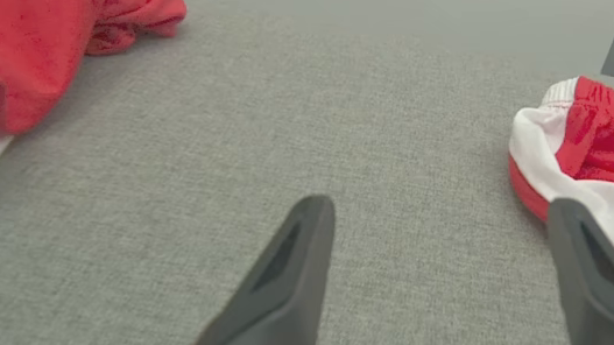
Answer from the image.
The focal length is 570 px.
Which is closer: pixel x=609, y=8, pixel x=32, y=161? Reply in plain English.
Answer: Pixel x=32, y=161 is closest.
How far off is pixel x=440, y=281 from pixel x=53, y=71? Roughly is fine. Reply in plain English.
Answer: Somewhere around 19 cm.
Depth-wise, which is further back, pixel x=189, y=164 or pixel x=397, y=41? Reply in plain English.
Answer: The more distant is pixel x=397, y=41.
Depth estimate for pixel x=53, y=71, please. Roughly is fine. Reply in plain English.
Answer: Approximately 27 cm.
In this picture, how far from the camera is pixel x=261, y=184? Roughly is fine. Reply in plain English.
Answer: The depth is 24 cm.
Distance of pixel x=440, y=281 from the lens? Roughly is fine. Reply in plain English.
Answer: Around 20 cm.
